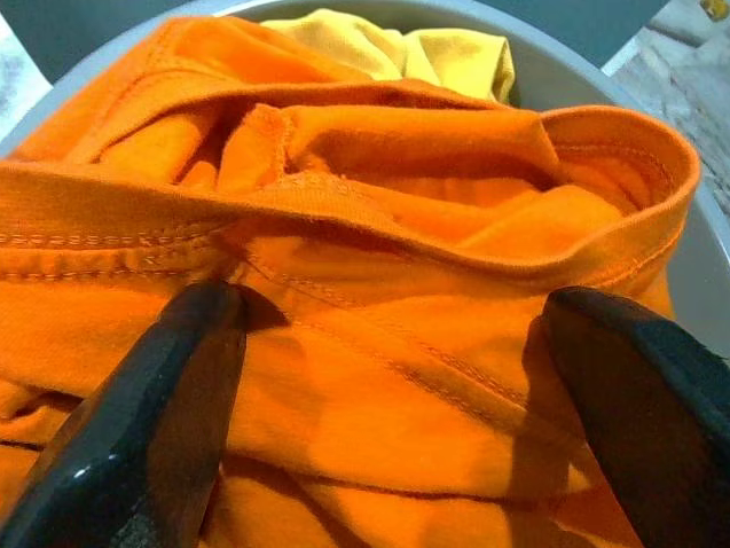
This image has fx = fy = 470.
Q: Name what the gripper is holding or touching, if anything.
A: Apparently touching orange fabric
Q: I'd like to know the distance between the spot at pixel 535,42 and the folds at 400,333.
A: 17.2 cm.
Q: Checking: how far is the folds at 400,333 from my camera right now?
A: 9.7 cm.
Q: How far does the spot at pixel 340,202 lie from the point of view of this shot?
A: 9.6 cm.
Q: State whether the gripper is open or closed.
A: The gripper is open.
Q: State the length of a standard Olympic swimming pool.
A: 50 metres
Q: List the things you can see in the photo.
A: An orange garment, a yellow cloth, a grey rounded container and two black gripper fingers are in view.
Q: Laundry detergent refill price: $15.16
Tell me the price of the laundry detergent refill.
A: The laundry detergent refill costs $15.16.
